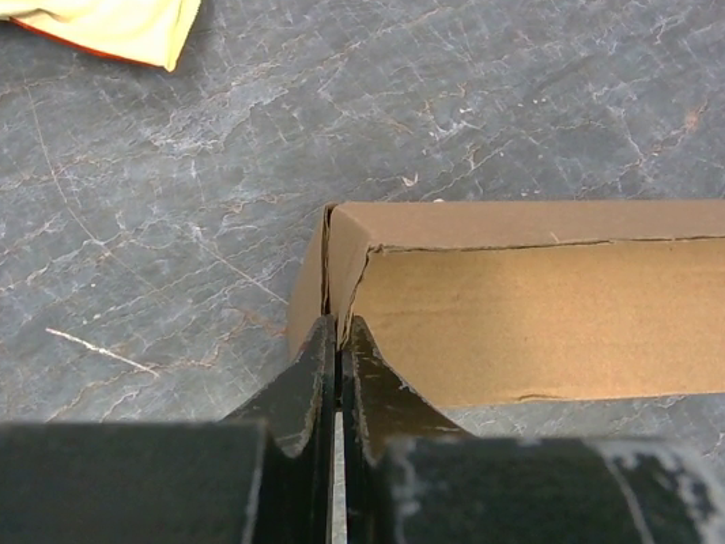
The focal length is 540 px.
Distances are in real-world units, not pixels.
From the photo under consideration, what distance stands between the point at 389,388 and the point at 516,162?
324mm

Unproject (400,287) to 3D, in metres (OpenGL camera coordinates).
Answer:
(0.011, -0.005, -0.161)

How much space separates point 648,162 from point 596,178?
0.161 feet

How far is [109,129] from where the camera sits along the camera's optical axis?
0.334 meters

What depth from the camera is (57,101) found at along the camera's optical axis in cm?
33.1

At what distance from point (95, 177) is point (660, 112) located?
1.375ft

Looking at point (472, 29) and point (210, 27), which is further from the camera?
point (472, 29)

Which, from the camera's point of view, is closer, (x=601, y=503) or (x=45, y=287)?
(x=601, y=503)

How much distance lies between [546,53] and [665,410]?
27.5 centimetres

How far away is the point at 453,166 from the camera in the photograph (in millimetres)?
376

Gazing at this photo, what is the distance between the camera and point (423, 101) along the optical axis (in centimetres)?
38.3

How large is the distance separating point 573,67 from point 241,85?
10.09 inches

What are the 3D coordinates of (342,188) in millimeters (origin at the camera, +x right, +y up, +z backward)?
(-14, 56, -355)

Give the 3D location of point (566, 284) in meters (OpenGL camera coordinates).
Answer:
(0.065, -0.004, -0.171)

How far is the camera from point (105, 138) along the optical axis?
332 mm

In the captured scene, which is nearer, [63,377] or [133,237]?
[63,377]

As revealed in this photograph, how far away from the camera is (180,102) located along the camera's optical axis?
347mm

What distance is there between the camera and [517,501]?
0.032 meters

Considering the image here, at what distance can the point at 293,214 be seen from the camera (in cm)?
34.5

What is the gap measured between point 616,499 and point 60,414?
1.066 ft

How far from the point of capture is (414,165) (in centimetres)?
37.0

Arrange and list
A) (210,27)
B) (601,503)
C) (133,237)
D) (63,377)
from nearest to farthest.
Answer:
(601,503), (63,377), (133,237), (210,27)

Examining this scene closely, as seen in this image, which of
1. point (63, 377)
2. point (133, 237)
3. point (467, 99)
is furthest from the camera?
point (467, 99)
